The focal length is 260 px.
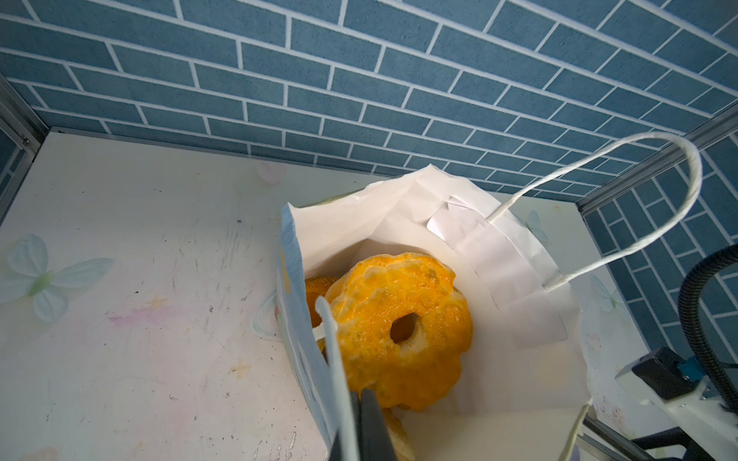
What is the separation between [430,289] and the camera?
0.215 metres

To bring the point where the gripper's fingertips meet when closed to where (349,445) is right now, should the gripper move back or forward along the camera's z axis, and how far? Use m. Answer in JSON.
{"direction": "back", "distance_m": 0.026}

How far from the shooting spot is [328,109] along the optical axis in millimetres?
421

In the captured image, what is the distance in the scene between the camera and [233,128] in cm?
43.6

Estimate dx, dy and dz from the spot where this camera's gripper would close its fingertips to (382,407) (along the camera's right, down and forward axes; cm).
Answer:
(1.9, 6.4, 11.1)

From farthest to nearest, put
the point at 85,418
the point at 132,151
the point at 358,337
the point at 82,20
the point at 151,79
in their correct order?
the point at 132,151 > the point at 151,79 > the point at 82,20 > the point at 85,418 > the point at 358,337

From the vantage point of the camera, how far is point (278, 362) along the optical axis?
348 millimetres

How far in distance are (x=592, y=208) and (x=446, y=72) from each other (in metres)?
0.643

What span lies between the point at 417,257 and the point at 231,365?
0.274 meters

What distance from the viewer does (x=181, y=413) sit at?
30.1 centimetres

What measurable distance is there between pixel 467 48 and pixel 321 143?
262 mm

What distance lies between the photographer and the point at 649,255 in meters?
0.625

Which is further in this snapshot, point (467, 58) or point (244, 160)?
point (244, 160)

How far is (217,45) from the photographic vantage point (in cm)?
33.4

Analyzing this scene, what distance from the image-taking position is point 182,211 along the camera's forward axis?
397mm

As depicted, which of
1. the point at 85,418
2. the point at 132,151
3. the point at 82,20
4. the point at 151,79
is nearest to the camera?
the point at 85,418

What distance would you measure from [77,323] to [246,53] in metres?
0.376

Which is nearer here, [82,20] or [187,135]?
[82,20]

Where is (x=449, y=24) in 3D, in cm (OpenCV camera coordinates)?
(11.6, -27.2, 33.2)

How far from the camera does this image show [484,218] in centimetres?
18.2

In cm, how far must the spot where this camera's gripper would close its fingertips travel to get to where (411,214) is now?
14.1

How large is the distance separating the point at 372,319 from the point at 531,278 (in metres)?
0.119

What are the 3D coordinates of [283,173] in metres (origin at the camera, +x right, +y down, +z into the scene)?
(-0.136, -0.131, 0.463)

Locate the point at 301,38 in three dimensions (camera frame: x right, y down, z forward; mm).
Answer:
(-75, -257, 333)

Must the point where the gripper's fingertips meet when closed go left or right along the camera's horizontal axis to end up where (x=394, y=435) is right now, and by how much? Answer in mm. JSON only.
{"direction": "right", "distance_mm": 29}

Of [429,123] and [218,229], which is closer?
[218,229]

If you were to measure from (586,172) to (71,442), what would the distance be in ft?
3.279
